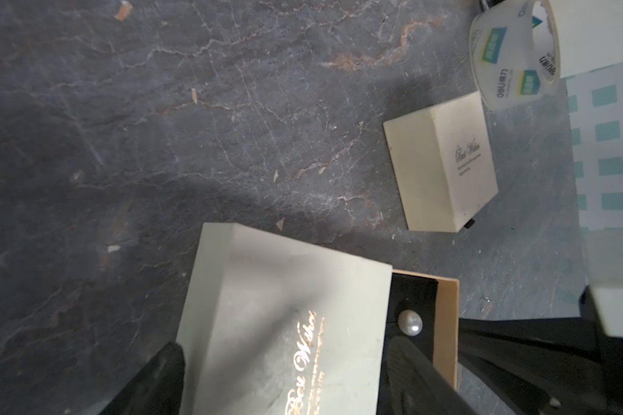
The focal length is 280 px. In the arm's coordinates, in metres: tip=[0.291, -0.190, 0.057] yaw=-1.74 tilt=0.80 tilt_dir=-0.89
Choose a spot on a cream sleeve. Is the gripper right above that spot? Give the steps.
Cream sleeve: pixel (272, 304)
Where the gripper would land: (271, 349)
Offset right in the image ≈ 0.000 m
Offset up in the image ≈ 0.015 m
Image right, in the arm's axes = (cos(yaw), sin(yaw)) = (cos(-1.74), sin(-1.74)) = (-0.168, -0.986)
Image up, in the arm's axes = (-sin(yaw), cos(yaw)) = (0.986, -0.168)
Move = offset right * image right + offset up * image up = 0.000 * (-0.168, -0.986) + 0.015 * (0.986, -0.168) = (0.015, -0.003) m
Goal = tip + move = (0.291, -0.190) + (0.015, -0.003) = (0.306, -0.193) m
Length of the move = sqrt(0.015^2 + (-0.003)^2) = 0.015 m
Lined up (within 0.02 m)? 0.015 < 0.02, so yes
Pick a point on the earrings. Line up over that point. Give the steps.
Earrings: pixel (411, 323)
Where the gripper would land: (271, 349)
Offset right in the image ≈ 0.103 m
Offset up in the image ≈ -0.011 m, after correcting for the viewing angle (in raw pixels, the point is above the landing spot)
Image right, in the arm's axes = (cos(yaw), sin(yaw)) = (cos(-1.74), sin(-1.74)) = (-0.168, -0.986)
Image up, in the arm's axes = (-sin(yaw), cos(yaw)) = (0.986, -0.168)
Move = offset right * image right + offset up * image up = 0.103 * (-0.168, -0.986) + (-0.011) * (0.986, -0.168) = (-0.028, -0.100) m
Goal = tip + move = (0.291, -0.190) + (-0.028, -0.100) = (0.263, -0.290) m
Length of the move = sqrt((-0.028)^2 + (-0.100)^2) = 0.104 m
Lined up already (within 0.02 m)? 0.104 >= 0.02, so no
